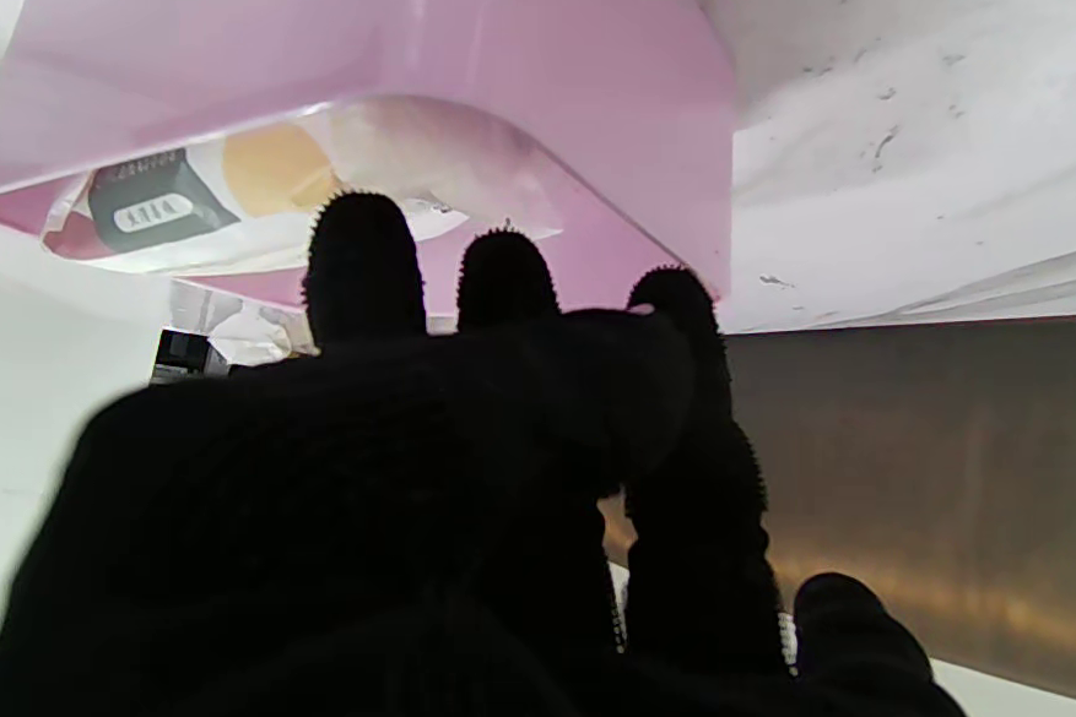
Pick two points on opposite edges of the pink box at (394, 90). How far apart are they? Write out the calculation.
Real size ≈ 17.2 cm
Edges: (1, 75), (735, 103)
Size in the image = √((735 - 1)² + (103 - 75)²) = 735 px
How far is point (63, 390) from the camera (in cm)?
102.8
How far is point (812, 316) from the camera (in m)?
0.405
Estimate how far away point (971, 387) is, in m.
0.370
